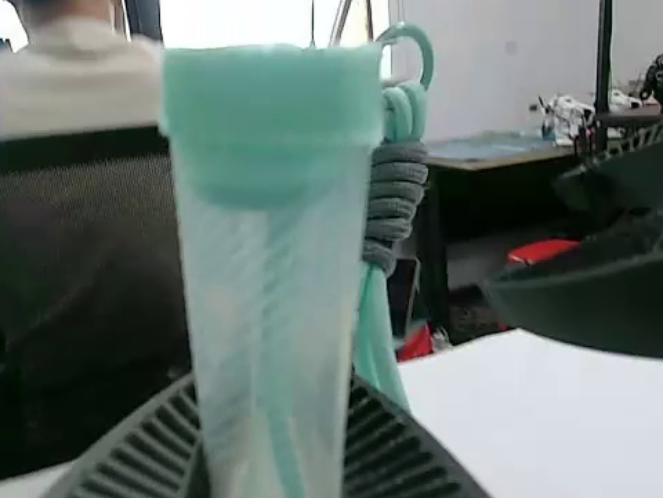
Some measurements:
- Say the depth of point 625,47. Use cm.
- 262.7 cm
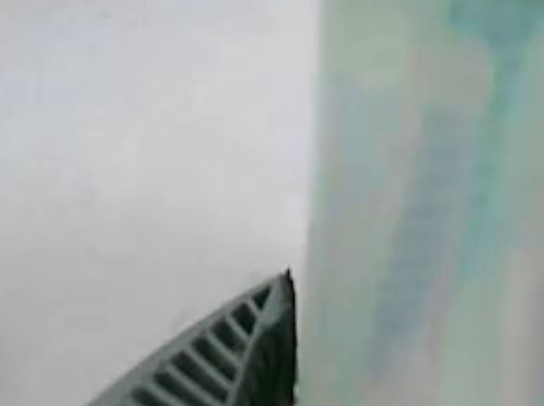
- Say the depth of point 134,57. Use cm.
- 34.0 cm
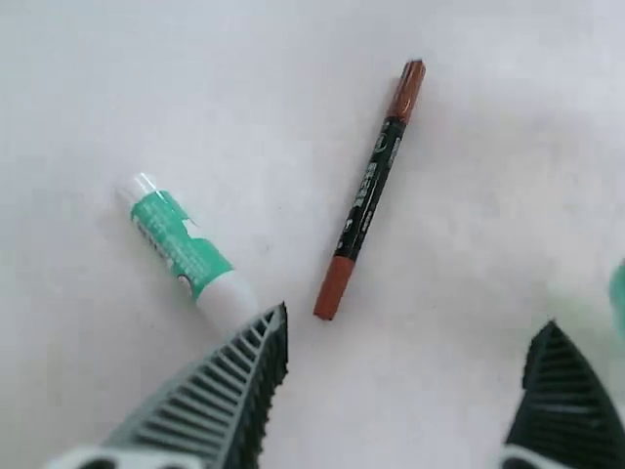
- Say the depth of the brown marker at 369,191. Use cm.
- 19.0 cm
